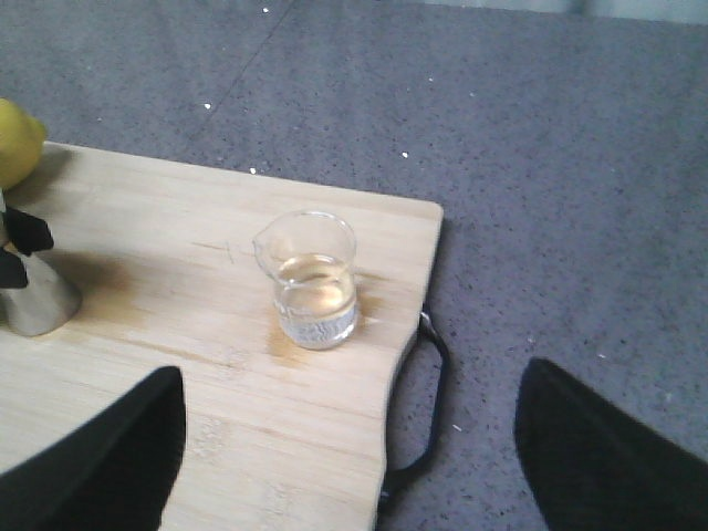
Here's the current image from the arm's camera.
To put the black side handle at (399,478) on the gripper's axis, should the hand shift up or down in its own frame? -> down
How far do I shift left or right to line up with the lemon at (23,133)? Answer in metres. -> left by 0.223 metres
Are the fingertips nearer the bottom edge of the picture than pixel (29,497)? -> no
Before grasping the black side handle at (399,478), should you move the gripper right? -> yes
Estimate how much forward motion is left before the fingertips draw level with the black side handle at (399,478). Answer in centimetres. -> 9.9 centimetres
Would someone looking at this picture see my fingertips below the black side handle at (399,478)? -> no
